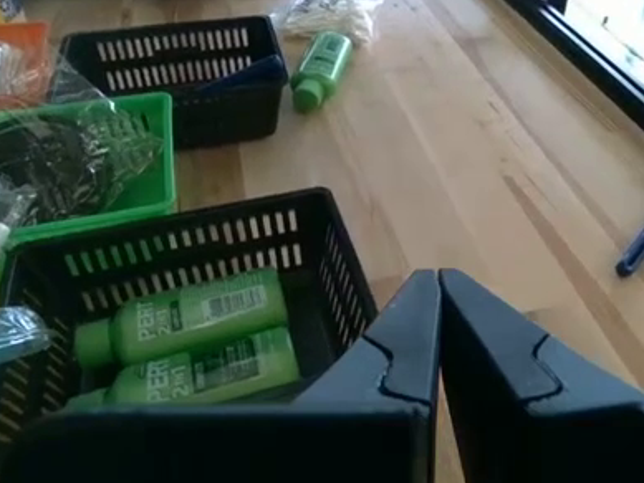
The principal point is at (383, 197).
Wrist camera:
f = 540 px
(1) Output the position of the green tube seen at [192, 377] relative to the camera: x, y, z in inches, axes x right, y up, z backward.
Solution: (-3.5, -3.2, -9.2)
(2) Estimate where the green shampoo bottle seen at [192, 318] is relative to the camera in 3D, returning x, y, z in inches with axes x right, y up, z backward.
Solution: (-3.8, -2.4, -10.1)
